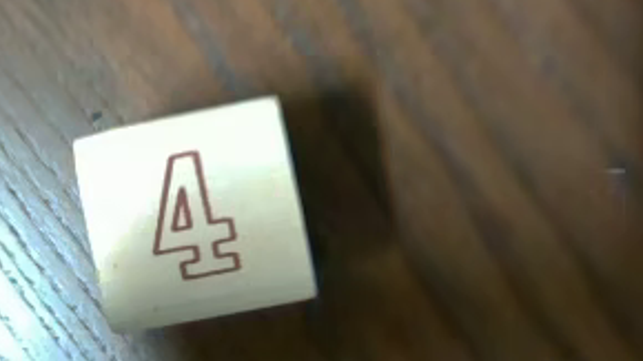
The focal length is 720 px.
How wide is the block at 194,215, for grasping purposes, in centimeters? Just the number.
3.0
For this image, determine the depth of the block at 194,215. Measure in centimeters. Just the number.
10.1
